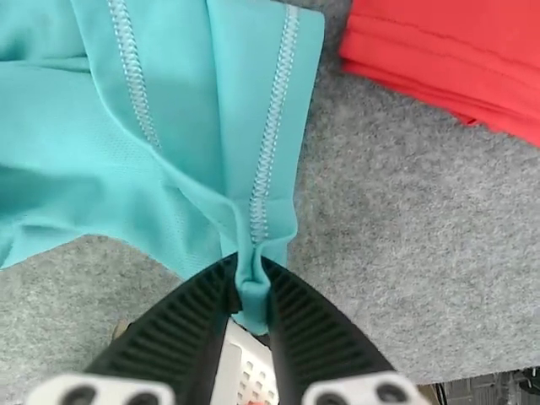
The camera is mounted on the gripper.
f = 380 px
<question>does the surface at (347, 64) sit further than 0.3 m away from the lens
Return a boolean.</question>
<answer>False</answer>
<question>how far away is the folded red shirt @ (447, 51) from the camera in this shot
I need it in metres. Just the number.</question>
<answer>0.147</answer>
<question>What's the camera's distance to the surface at (356, 168)? I need it in metres. Just the number.</question>
<answer>0.196</answer>
<question>I'd like the distance from the camera to the surface at (466, 91). I need it in metres. Just the number.</question>
<answer>0.148</answer>
